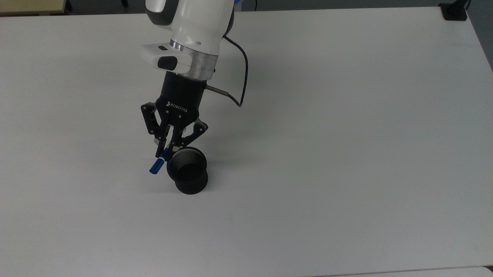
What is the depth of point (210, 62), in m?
0.59
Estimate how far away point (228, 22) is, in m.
0.59
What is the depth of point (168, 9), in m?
0.58
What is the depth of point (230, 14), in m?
0.58
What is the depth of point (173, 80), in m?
0.60
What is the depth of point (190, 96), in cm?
61.1
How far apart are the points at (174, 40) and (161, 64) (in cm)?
5.4
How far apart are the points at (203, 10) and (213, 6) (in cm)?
1.6
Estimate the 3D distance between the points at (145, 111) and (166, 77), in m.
0.08
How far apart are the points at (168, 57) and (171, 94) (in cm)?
7.2
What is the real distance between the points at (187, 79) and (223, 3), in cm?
15.5
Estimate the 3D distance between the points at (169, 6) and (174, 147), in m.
0.26
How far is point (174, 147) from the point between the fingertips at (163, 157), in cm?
3.8
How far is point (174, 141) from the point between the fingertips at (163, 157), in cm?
5.2
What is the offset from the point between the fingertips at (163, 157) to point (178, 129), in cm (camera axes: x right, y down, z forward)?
3.8, -5.6, -4.1
